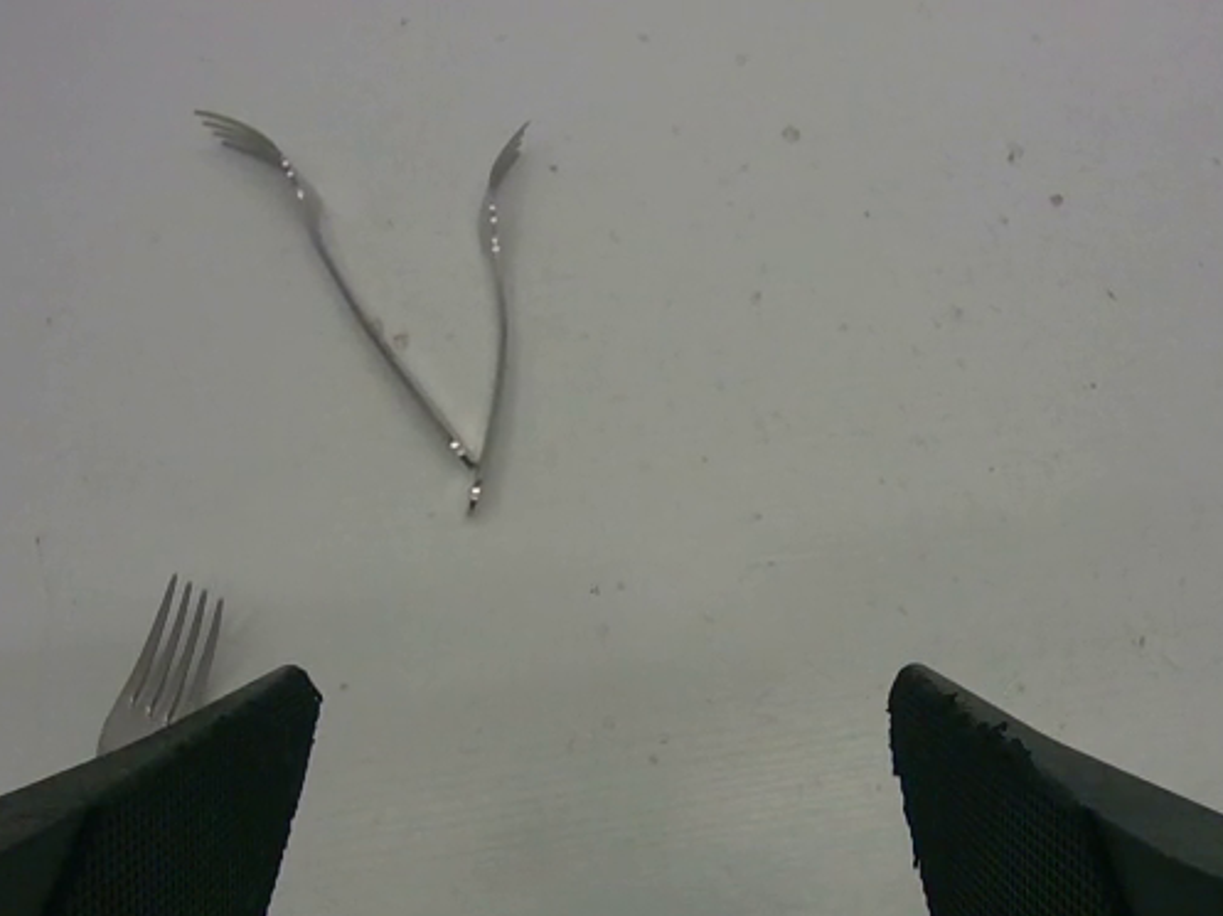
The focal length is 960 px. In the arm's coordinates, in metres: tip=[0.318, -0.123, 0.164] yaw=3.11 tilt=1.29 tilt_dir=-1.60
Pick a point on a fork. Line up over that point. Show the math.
Fork: pixel (161, 690)
Going straight down, the gripper lands at: (624, 882)
Error right in the picture ~ -0.149 m
Error up in the picture ~ 0.059 m
Picture right, in the arm's axes = (cos(yaw), sin(yaw)) = (cos(3.11), sin(3.11)) = (-1.000, 0.032)
Picture up, in the arm's axes = (-sin(yaw), cos(yaw)) = (-0.032, -1.000)
Move = error right * picture right + error up * picture up = -0.149 * (-1.000, 0.032) + 0.059 * (-0.032, -1.000) = (0.147, -0.064) m
Goal = tip + move = (0.318, -0.123) + (0.147, -0.064) = (0.465, -0.187) m
Length of the move = sqrt(0.147**2 + (-0.064)**2) = 0.160 m
Lined up before the move (within 0.02 m)? 0.160 >= 0.02, so no
